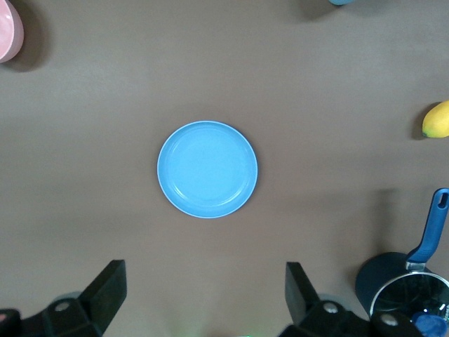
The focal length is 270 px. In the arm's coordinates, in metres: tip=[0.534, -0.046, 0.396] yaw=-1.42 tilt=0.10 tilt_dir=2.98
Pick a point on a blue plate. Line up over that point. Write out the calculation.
Blue plate: at (206, 161)
Spot straight below the gripper: (224, 158)
Gap right in the image ≈ -0.036 m
Gap up in the image ≈ -0.006 m
Image right, in the arm's axes = (cos(yaw), sin(yaw)) = (cos(-1.42), sin(-1.42)) = (0.150, -0.989)
Image up, in the arm's axes = (-sin(yaw), cos(yaw)) = (0.989, 0.150)
Move = gap right × image right + gap up × image up = -0.036 × (0.150, -0.989) + (-0.006) × (0.989, 0.150) = (-0.011, 0.035) m
New position = tip + move = (0.534, -0.046) + (-0.011, 0.035) = (0.523, -0.011) m
Length of the move = √((-0.011)² + 0.035²) = 0.037 m
Lined up before moving (within 0.02 m)? 0.037 ≥ 0.02, so no
